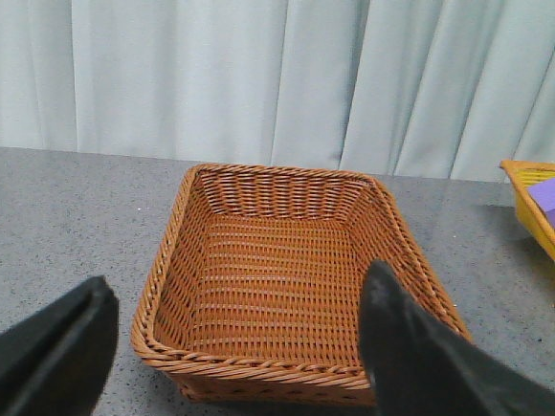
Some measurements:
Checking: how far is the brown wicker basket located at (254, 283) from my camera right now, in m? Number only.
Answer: 0.473
